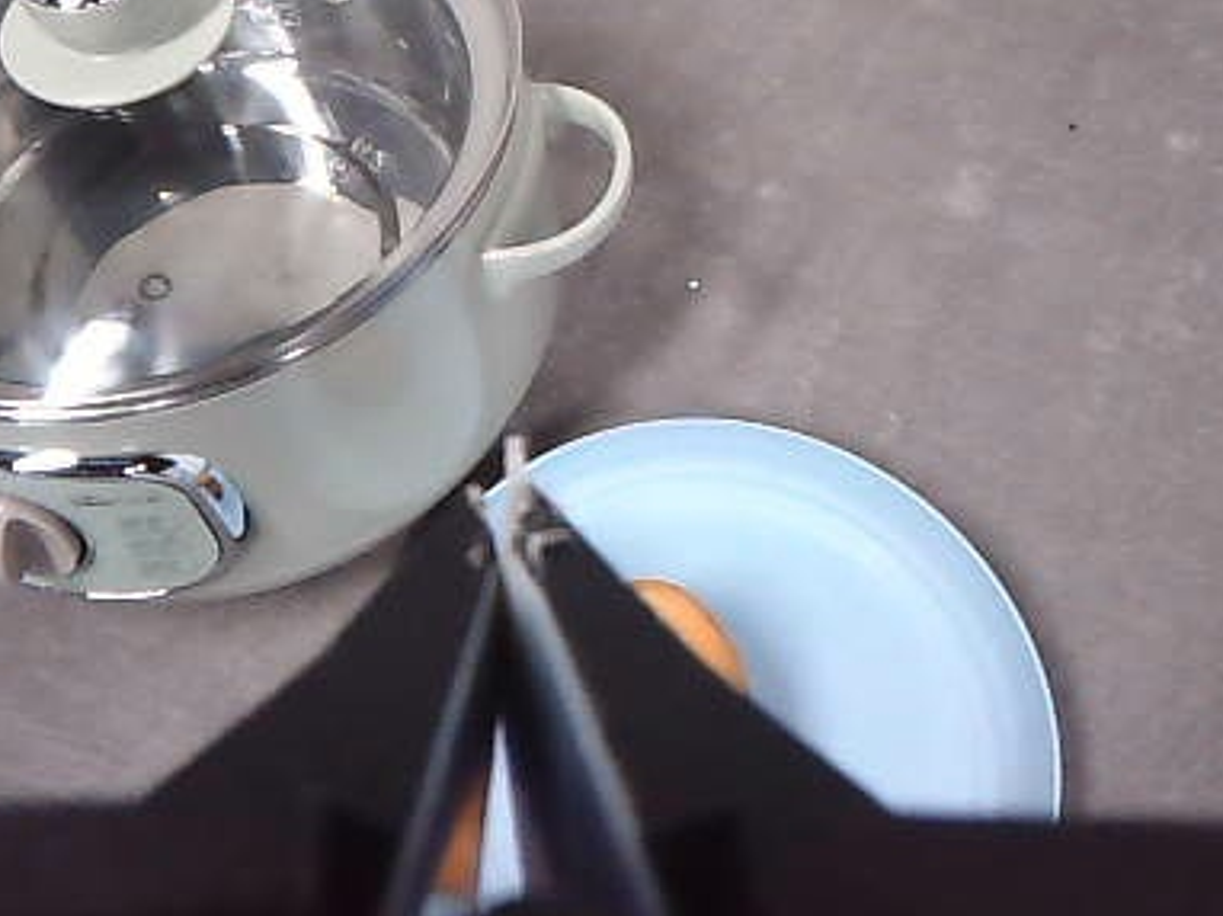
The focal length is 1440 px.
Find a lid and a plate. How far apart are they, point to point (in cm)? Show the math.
Lid: pixel (164, 36), depth: about 41.1 cm
Plate: pixel (888, 651), depth: about 45.2 cm
Gap across the image: about 28.6 cm
Depth gap = 45.2 - 41.1 = 4.1 cm
Straight-line distance = sqrt(gap across the image^2 + depth gap^2) = sqrt(28.6^2 + 4.1^2) = 28.9 cm
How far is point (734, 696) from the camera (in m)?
0.093
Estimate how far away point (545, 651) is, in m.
0.101
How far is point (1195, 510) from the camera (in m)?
0.476
